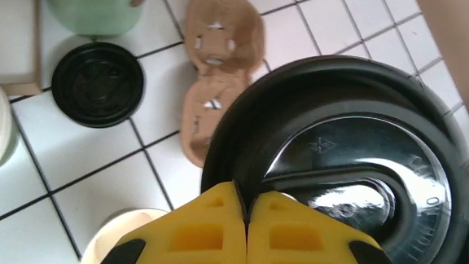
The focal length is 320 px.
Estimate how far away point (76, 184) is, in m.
0.331
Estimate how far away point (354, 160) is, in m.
0.098
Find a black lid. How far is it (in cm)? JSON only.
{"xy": [98, 79], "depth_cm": 34.1}
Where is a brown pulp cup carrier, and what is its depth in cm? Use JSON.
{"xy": [225, 26], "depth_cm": 43.7}
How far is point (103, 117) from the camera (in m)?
0.320
